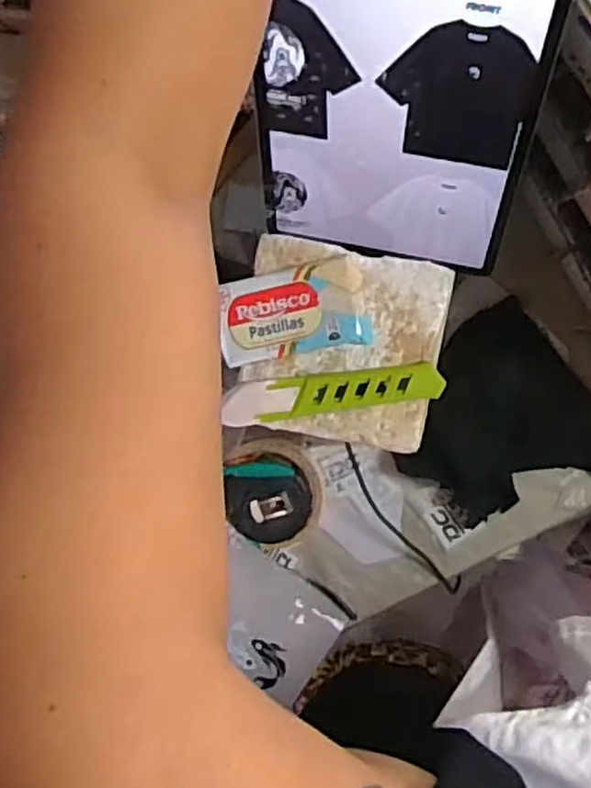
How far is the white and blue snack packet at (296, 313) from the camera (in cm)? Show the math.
Edge pixels: (220, 343), (370, 317)
Physical span ≈ 10.5 cm
Span in pixels = √((370 - 220)² + (343 - 317)²) = 152 px
Focal length ≈ 730 px
Distance from the camera = focal length × physical span / span in pixels = 730 × 10.5 / 152 = 50.4 cm
